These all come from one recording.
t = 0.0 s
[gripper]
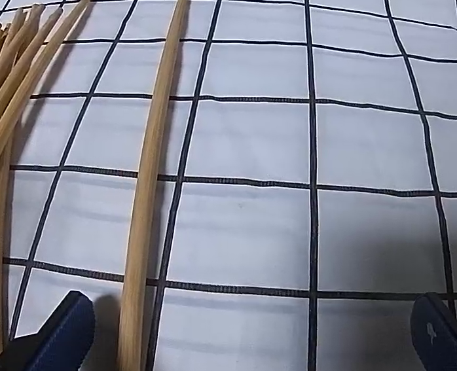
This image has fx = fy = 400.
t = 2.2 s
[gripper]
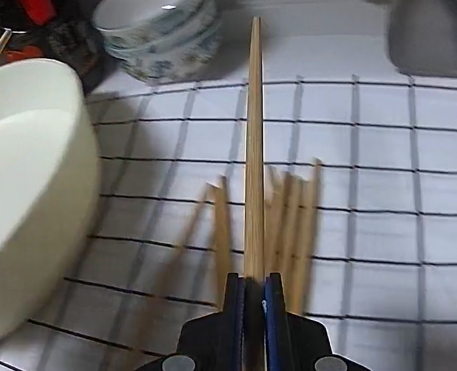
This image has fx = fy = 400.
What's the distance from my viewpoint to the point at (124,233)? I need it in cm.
29.6
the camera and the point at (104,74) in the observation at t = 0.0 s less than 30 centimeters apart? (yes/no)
yes
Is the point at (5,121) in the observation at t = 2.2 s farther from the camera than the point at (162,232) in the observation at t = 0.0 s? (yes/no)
yes
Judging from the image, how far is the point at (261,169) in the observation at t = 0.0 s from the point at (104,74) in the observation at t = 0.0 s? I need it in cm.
8.7
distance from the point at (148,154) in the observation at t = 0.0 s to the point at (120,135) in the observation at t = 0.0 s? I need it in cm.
1.9
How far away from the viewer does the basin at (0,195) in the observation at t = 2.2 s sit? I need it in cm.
32.1
